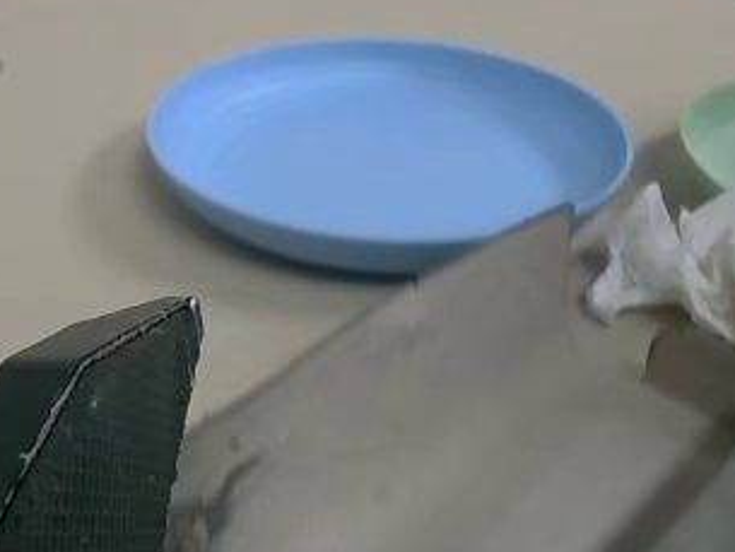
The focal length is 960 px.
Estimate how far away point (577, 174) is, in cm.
38.6
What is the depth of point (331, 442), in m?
0.223
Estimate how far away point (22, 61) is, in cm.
47.1
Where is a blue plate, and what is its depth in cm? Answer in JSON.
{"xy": [377, 157], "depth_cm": 39.4}
